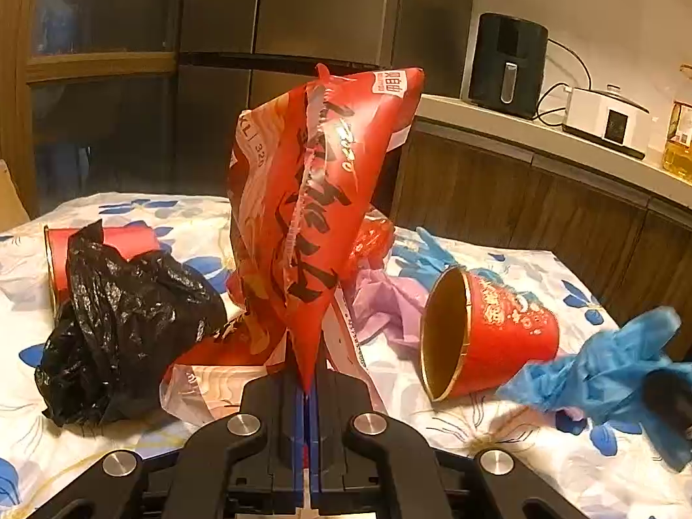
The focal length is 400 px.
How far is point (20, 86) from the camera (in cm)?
82.0
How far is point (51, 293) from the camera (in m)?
0.262
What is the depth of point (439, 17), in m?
0.958
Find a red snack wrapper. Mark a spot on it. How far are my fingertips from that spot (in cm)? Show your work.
Where the fingertips would meet: pixel (304, 352), depth ~ 13.1 cm
Red snack wrapper: pixel (309, 151), depth ~ 11.1 cm
Ahead = object depth - fingertip depth = 11.1 - 13.1 = -2.0 cm
Right of the fingertips ~ 0.1 cm
Down from the fingertips ~ -6.2 cm
Distance = sqrt(ahead**2 + right**2 + down**2) = sqrt((-2.0)**2 + 0.1**2 + (-6.2)**2) = 6.5 cm
